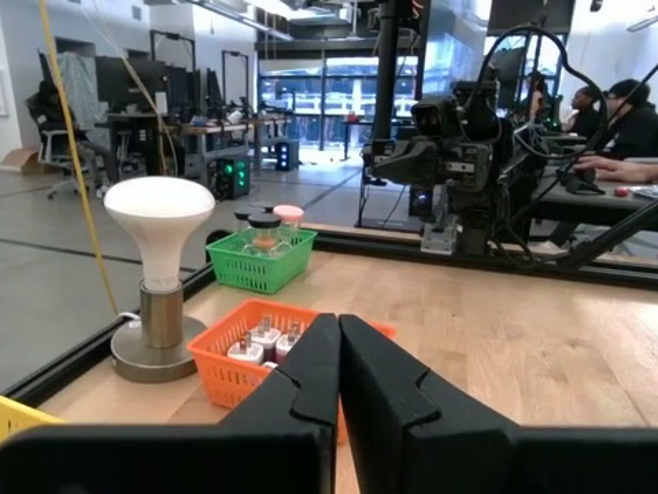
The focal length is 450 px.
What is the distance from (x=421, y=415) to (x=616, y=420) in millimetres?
414

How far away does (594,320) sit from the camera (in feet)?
1.859

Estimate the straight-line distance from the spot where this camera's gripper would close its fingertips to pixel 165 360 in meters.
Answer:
0.337

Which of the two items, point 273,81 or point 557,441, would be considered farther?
point 273,81

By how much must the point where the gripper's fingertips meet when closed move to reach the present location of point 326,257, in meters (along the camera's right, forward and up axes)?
(-0.006, 0.638, 0.003)

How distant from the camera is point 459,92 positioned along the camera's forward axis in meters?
0.633

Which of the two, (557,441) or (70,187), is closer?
(557,441)

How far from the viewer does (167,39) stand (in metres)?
4.452

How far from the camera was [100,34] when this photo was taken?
433.0cm

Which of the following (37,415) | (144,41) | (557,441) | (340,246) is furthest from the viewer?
(144,41)

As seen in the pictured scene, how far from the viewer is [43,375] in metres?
0.365

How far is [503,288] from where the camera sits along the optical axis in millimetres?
656

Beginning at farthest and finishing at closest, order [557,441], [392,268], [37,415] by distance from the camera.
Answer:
[392,268] → [37,415] → [557,441]

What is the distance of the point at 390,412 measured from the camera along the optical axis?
66 mm

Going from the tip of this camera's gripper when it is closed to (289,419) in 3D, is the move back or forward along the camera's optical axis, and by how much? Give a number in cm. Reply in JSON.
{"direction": "back", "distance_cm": 5.1}

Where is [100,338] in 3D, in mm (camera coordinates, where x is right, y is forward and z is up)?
(-229, 426, -91)

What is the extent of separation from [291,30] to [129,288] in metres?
3.233

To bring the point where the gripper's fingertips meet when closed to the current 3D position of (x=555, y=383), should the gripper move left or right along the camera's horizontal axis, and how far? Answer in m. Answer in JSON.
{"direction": "right", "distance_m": 0.212}

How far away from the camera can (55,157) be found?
4.574 meters

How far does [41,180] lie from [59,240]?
2.278m

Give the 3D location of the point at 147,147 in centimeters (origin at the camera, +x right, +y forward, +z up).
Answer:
(-173.1, 411.1, 94.8)

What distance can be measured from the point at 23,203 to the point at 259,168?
7.598 ft

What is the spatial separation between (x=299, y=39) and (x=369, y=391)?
4.902 m

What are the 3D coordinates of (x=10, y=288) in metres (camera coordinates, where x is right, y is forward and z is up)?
(-1.808, 2.365, -0.237)

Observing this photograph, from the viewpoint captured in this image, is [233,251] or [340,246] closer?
[233,251]

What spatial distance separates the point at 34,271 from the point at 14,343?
0.935 m

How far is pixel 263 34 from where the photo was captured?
4.492 meters
